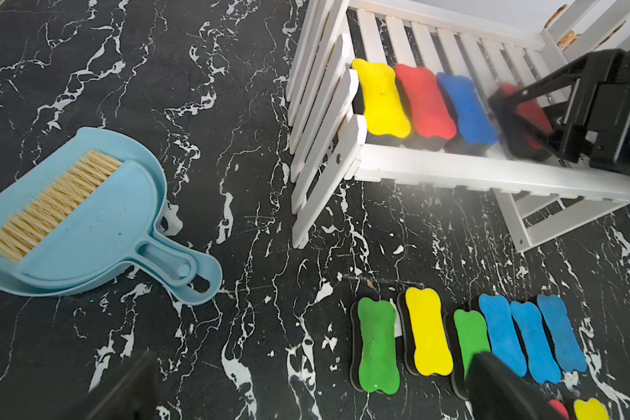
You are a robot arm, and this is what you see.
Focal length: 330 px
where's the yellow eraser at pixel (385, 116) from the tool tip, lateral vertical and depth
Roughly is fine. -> Right: 5 centimetres, up: 2 centimetres, forward: 17 centimetres
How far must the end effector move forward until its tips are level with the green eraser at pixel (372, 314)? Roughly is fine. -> About 15 centimetres
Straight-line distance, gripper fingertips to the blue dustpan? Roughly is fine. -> About 24 centimetres
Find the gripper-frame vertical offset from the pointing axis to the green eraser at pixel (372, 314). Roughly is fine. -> Down: 15 centimetres
